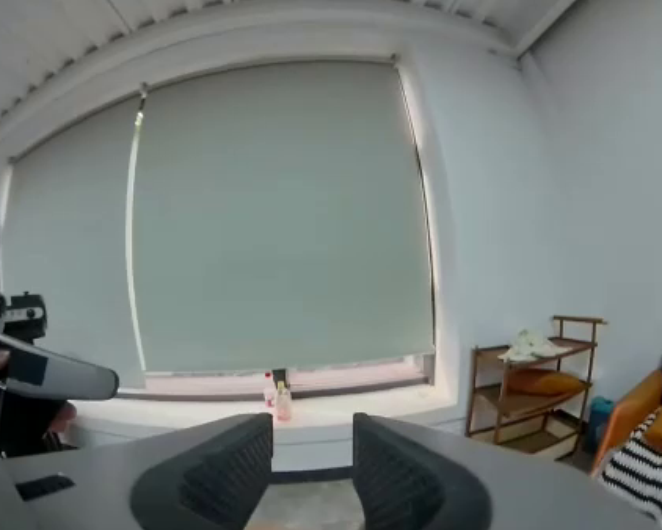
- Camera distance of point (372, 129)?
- The scene depth at point (372, 129) is 1.53 m.
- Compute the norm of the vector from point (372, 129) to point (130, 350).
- Going straight from point (372, 129) to point (130, 350) covers 2.22 m.
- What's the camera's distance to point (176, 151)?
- The camera sees point (176, 151) at a depth of 1.37 m.
